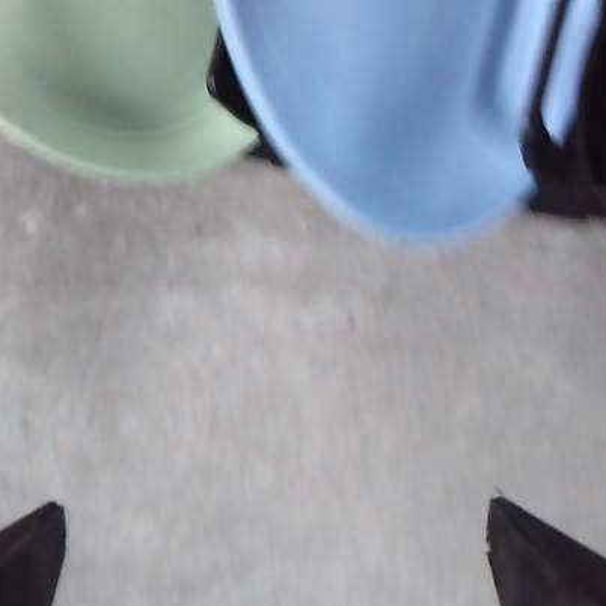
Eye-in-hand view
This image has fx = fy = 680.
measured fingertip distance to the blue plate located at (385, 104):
7.2 inches.
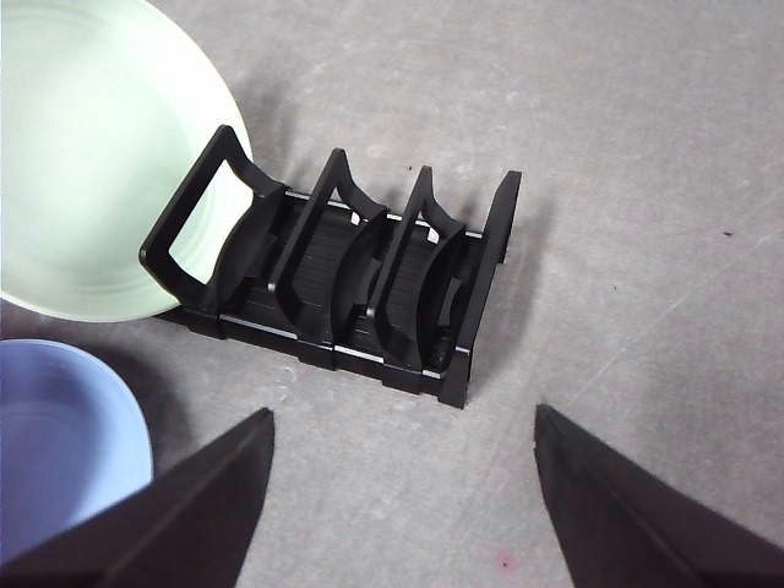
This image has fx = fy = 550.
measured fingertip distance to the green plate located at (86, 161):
12.0 inches.
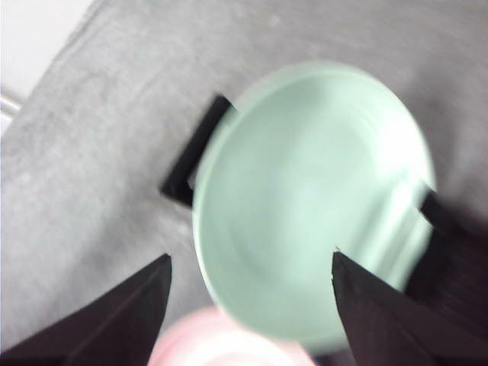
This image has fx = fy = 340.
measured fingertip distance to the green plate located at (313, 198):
6.1 inches.
